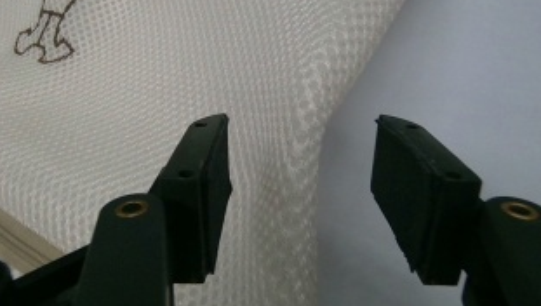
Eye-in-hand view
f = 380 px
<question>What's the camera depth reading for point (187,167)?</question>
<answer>~79 millimetres</answer>
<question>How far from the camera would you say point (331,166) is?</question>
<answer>~154 millimetres</answer>
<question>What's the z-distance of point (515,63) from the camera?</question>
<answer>~167 millimetres</answer>
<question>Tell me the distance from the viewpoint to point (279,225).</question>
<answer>~104 millimetres</answer>
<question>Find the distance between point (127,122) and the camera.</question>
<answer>~173 millimetres</answer>
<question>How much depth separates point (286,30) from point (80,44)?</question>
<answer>~47 millimetres</answer>
